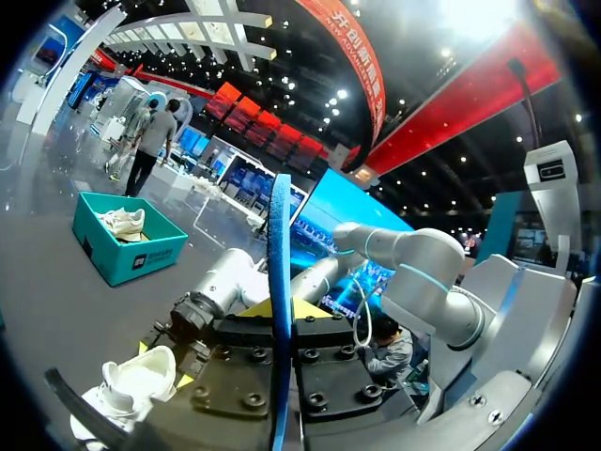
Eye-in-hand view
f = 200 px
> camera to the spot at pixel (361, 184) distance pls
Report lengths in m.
6.65 metres
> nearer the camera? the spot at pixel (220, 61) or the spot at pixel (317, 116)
the spot at pixel (220, 61)
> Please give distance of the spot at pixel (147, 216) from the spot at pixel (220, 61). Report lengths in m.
6.17 metres
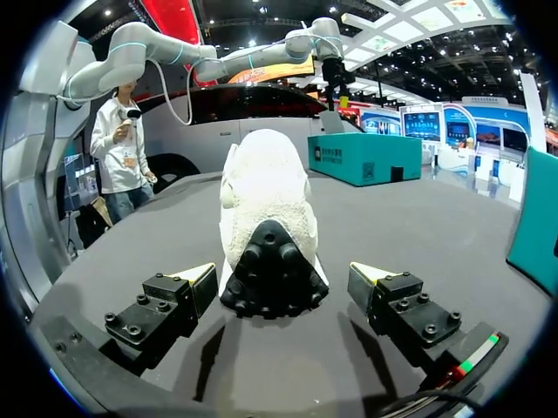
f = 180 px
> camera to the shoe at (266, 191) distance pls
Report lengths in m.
0.11 metres
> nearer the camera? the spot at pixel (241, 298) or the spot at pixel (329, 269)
the spot at pixel (241, 298)
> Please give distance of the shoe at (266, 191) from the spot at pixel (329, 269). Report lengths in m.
0.11 metres
